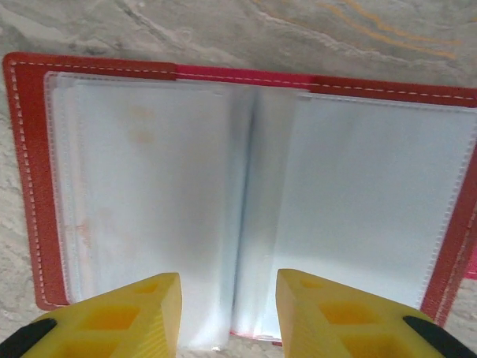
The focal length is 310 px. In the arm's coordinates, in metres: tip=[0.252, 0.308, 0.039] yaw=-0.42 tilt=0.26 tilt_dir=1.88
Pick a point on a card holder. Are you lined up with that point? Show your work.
Card holder: pixel (241, 193)
Where the gripper would land: (238, 255)
Error right in the image ≈ 0.002 m
Error up in the image ≈ 0.023 m
Image right, in the arm's axes = (cos(yaw), sin(yaw)) = (cos(-0.42), sin(-0.42)) = (0.913, -0.408)
Image up, in the arm's axes = (-sin(yaw), cos(yaw)) = (0.408, 0.913)
Move = error right × image right + error up × image up = 0.002 × (0.913, -0.408) + 0.023 × (0.408, 0.913) = (0.011, 0.020) m
New position = tip + move = (0.252, 0.308) + (0.011, 0.020) = (0.263, 0.328) m
Length of the move = √(0.011² + 0.020²) = 0.023 m
Lined up (within 0.02 m)? 0.023 ≥ 0.02, so no
